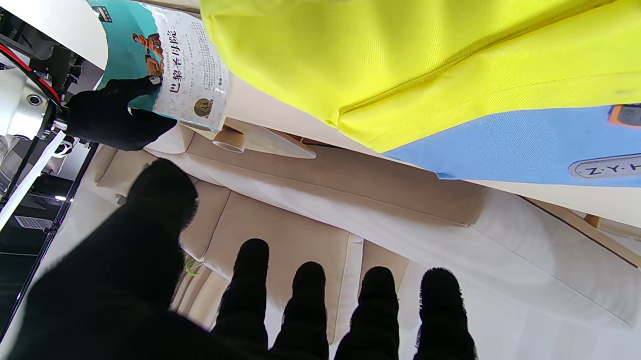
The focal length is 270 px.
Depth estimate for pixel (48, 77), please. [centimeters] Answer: 30.7 cm
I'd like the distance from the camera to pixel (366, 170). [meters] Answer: 0.623 m
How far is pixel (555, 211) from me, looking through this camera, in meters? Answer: 0.490 m
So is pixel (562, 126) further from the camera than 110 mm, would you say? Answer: yes
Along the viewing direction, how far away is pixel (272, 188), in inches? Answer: 28.1 in
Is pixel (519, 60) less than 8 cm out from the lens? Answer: no
